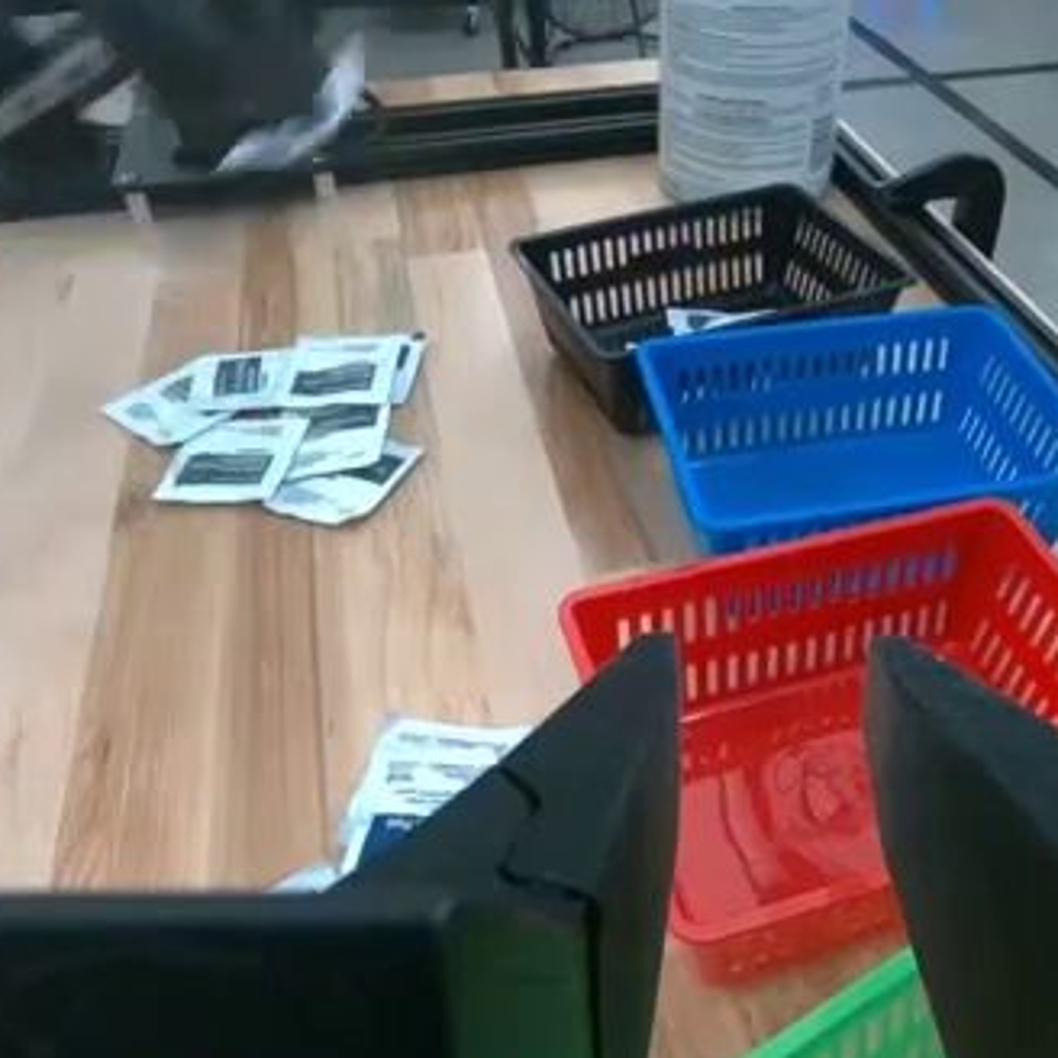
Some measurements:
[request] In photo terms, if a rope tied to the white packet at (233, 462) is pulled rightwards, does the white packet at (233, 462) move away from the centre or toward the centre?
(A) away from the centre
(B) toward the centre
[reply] B
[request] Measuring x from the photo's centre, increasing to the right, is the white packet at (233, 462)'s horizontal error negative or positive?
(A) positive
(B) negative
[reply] B
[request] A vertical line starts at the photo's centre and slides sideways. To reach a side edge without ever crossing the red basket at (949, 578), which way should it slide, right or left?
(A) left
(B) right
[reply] A
